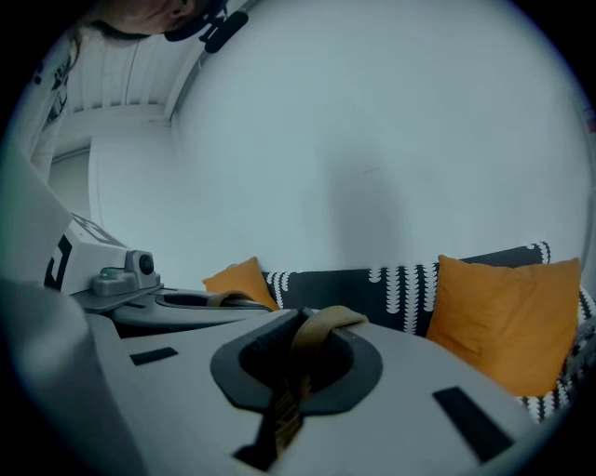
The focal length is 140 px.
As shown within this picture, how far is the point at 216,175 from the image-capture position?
972mm

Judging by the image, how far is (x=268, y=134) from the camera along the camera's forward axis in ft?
2.083

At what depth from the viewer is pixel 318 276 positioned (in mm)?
694

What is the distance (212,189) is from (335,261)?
112.7 cm

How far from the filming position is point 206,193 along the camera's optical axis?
112.7cm

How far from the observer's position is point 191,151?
1135mm

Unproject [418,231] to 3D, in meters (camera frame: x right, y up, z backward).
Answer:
(0.436, 0.026, -0.435)

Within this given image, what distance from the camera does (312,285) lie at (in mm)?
701

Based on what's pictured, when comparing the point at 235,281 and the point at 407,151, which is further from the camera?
the point at 235,281

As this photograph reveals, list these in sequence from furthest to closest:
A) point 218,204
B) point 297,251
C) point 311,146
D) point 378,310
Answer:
point 218,204, point 297,251, point 311,146, point 378,310

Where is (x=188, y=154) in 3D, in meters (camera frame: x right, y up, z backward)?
(-1.252, 0.940, -1.187)

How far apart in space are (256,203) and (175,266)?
48.65 inches

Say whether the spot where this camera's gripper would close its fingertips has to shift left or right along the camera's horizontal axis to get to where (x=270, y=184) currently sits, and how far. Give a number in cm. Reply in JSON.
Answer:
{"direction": "left", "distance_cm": 15.8}

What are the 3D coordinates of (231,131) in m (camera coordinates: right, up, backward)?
(-0.472, 0.731, -0.764)

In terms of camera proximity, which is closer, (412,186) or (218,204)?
(412,186)

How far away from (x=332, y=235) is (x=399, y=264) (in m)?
0.309

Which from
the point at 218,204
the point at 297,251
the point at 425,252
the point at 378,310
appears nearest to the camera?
the point at 425,252

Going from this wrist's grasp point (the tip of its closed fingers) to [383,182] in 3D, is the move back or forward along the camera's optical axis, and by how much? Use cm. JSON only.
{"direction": "forward", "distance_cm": 35.0}

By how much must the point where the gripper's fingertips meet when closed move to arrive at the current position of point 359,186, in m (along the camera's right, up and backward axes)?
(0.236, 0.257, -0.400)

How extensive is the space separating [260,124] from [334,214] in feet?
2.129

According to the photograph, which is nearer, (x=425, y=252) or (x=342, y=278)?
(x=425, y=252)

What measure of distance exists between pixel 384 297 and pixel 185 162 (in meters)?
2.177

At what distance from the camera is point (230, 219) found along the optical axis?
3.336 feet

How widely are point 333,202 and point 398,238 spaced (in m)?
0.299

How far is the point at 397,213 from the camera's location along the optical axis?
0.462 m

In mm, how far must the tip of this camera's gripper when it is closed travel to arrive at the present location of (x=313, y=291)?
632

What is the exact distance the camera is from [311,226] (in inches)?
26.66
